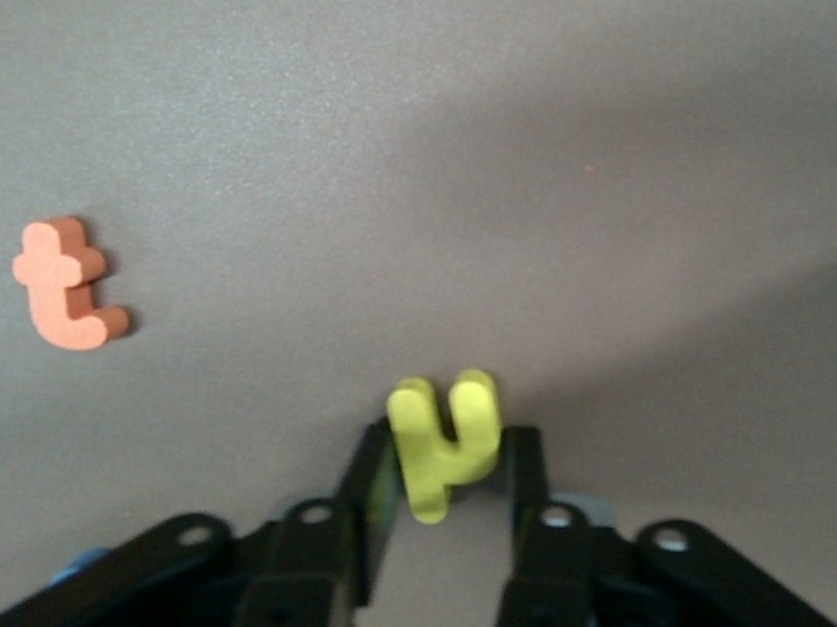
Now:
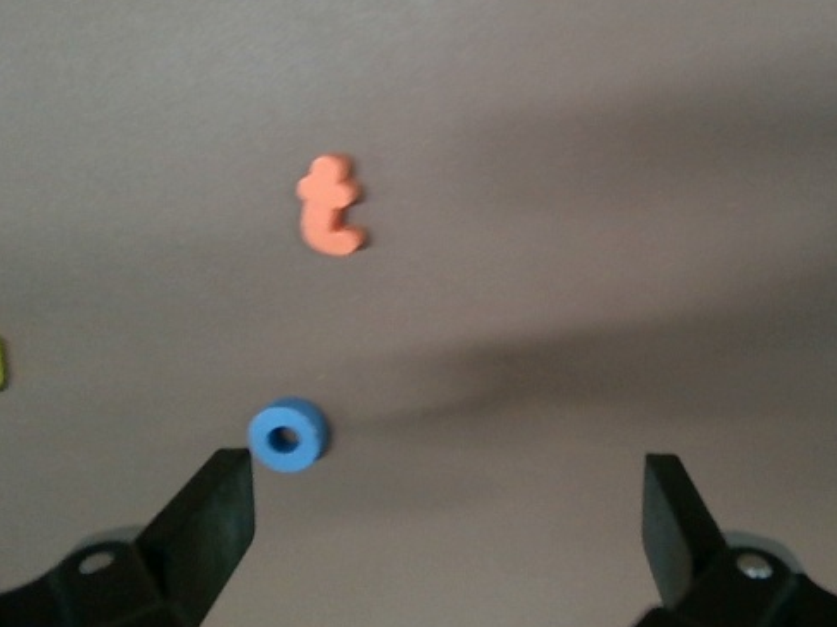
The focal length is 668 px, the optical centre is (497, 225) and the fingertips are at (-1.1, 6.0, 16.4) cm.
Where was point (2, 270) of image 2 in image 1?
out of view
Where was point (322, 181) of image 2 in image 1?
[42, 255]
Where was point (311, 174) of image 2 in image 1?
[26, 249]
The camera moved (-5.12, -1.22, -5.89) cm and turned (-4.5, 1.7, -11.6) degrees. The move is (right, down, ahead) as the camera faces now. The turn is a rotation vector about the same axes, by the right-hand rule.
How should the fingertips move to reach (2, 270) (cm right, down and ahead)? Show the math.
Same point in image 1: out of view, so can't triangulate
Depth by eye ≈ 23.0 cm
Right of the camera ≈ -17.3 cm
Down from the camera ≈ 1.6 cm
Offset = (right, down, depth) - fingertips = (-17.3, 1.6, 23.0) - (-1.1, 6.0, 16.4) = (-16.2, -4.4, 6.6) cm
If I closed now, would that point be between the fingertips? no
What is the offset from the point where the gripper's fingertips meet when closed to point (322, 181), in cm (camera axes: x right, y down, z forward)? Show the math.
Same point in image 1: (42, 255)
Lens distortion: small
Corrected for the turn = (42, 255) rotated by (4.5, -1.7, 11.6) degrees = (19, 106)
Disparity in x = 19 - 322 = -303 px
Pixels from centre = 19 - 497 = -478 px
Depth = (focal length * move right - pixels from centre * move ahead) / disparity = (668 * (-5.12) - (-478) * (-5.89)) / (-303) = (-3420.16 - 2815.42) / (-303) = -6235.58 / (-303) = 20.6 cm
Right of the camera = (x - centre x) * depth / focal length = (322 - 497) * 20.6 / 668 = -5.4 cm
Down from the camera = (y - centre y) * depth / focal length = (181 - 225) * 20.6 / 668 = -1.4 cm
Offset = (right, down, depth) - fingertips = (-5.4, -1.4, 20.6) - (-1.1, 6.0, 16.4) = (-4.3, -7.4, 4.2) cm
If I closed now, would that point be between the fingertips? no
